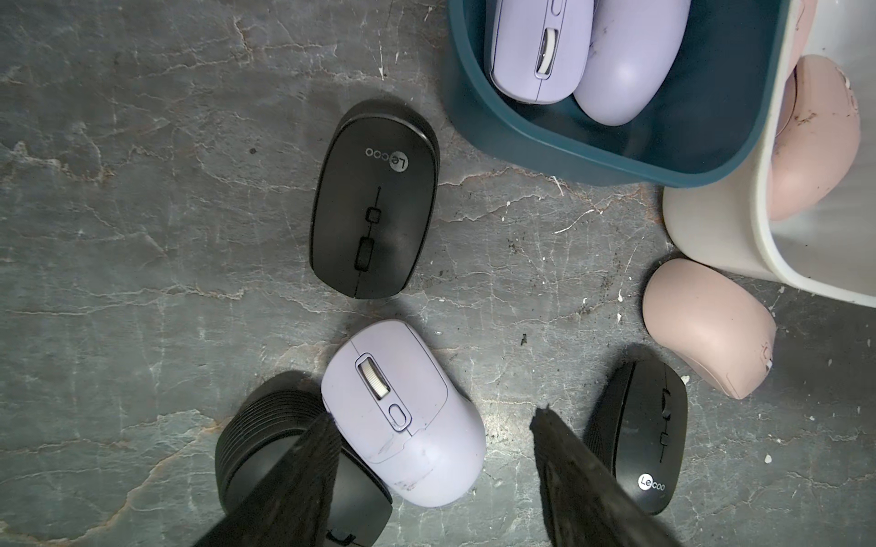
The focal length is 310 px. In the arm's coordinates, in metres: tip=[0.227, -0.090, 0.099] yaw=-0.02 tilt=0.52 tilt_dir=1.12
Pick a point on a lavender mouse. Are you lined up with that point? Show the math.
Lavender mouse: pixel (403, 416)
Where the gripper would land: (409, 368)
Offset right in the picture ≈ -0.004 m
Offset up in the picture ≈ -0.020 m
Picture right, in the arm's axes = (cos(yaw), sin(yaw)) = (cos(-0.02), sin(-0.02)) = (1.000, -0.020)
Picture up, in the arm's axes = (-sin(yaw), cos(yaw)) = (0.020, 1.000)
Move = offset right * picture right + offset up * picture up = -0.004 * (1.000, -0.020) + (-0.020) * (0.020, 1.000) = (-0.004, -0.020) m
New position = tip + move = (0.227, -0.090) + (-0.004, -0.020) = (0.223, -0.110) m
Distance to move = sqrt((-0.004)^2 + (-0.020)^2) = 0.02040 m
Lined up (within 0.02 m)? 0.02040 >= 0.02, so no
